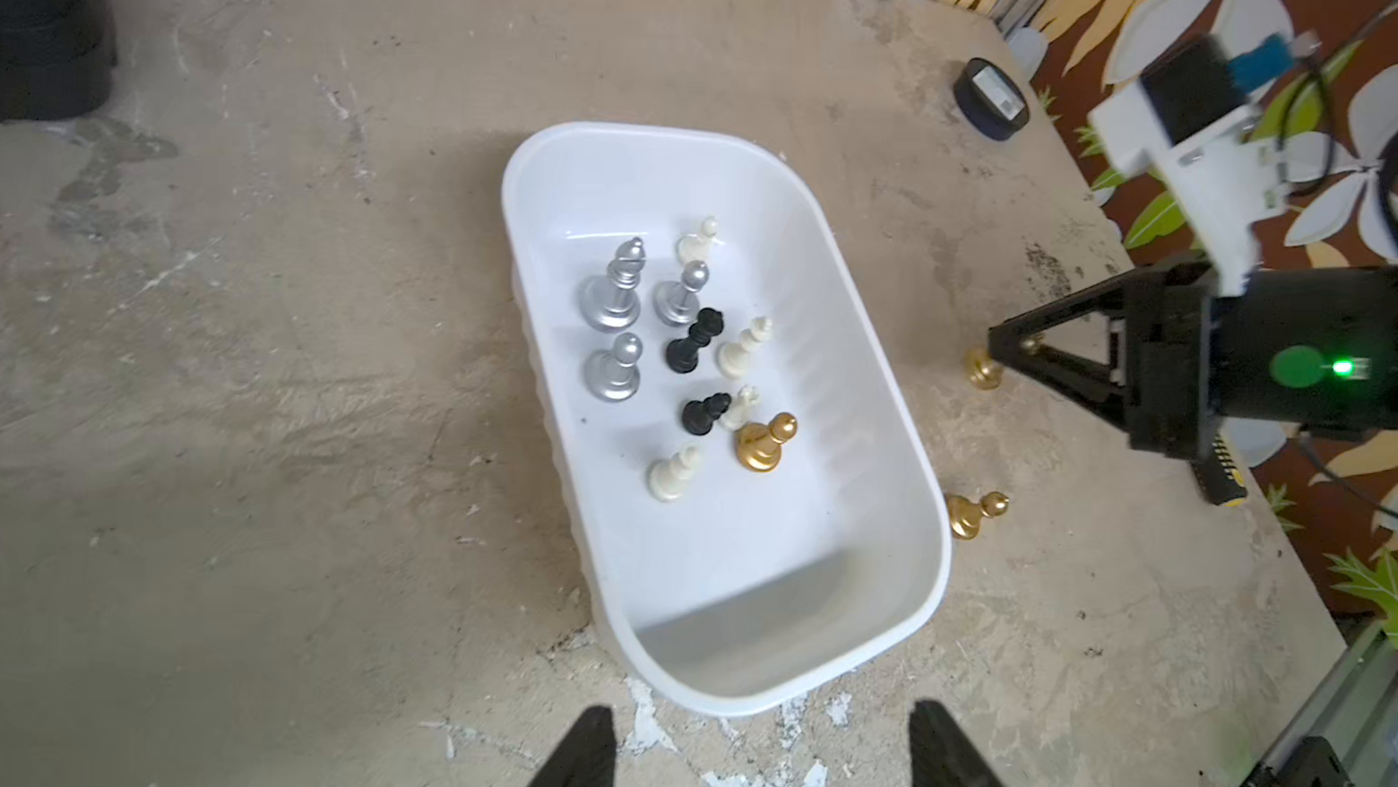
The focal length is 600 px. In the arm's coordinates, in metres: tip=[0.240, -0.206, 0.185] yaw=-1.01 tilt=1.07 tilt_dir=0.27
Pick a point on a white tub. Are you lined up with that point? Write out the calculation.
White tub: at (762, 583)
Going straight down, the gripper lands at: (560, 757)
Gap right in the picture ≈ 0.083 m
Gap up in the picture ≈ 0.070 m
Picture right, in the arm's axes = (cos(yaw), sin(yaw)) = (cos(-1.01), sin(-1.01)) = (0.532, -0.847)
Picture up, in the arm's axes = (-sin(yaw), cos(yaw)) = (0.847, 0.532)
Move = gap right · picture right + gap up · picture up = 0.083 · (0.532, -0.847) + 0.070 · (0.847, 0.532) = (0.103, -0.033) m
Goal = tip + move = (0.240, -0.206) + (0.103, -0.033) = (0.343, -0.239) m
Distance to move = √(0.103² + (-0.033)²) = 0.108 m
Lined up (within 0.02 m)? 0.108 ≥ 0.02, so no
